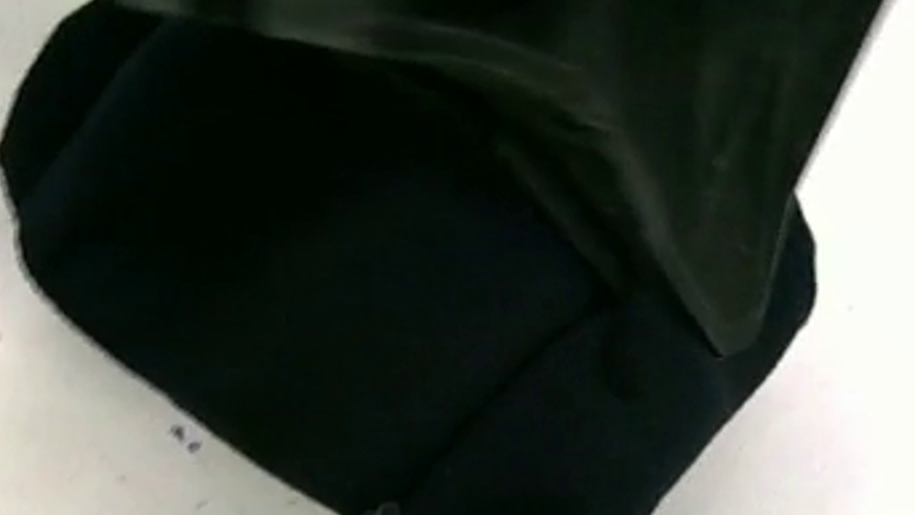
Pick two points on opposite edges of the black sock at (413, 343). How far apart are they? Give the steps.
Physical size ≈ 12.8 cm
Edges: (15, 214), (707, 439)
Size in pixels = √((707 − 15)² + (439 − 214)²) = 728 px
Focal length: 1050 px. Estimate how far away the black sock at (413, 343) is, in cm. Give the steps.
Distance from the camera = focal length × physical size ÷ size in pixels = 1050 × 12.8 ÷ 728 = 18.5 cm
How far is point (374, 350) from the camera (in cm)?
19.3
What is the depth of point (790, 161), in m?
0.178
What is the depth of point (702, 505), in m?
0.219
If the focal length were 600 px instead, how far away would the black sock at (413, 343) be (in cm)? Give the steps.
Distance from the camera = focal length × physical size ÷ size in pixels = 600 × 12.8 ÷ 728 = 10.5 cm
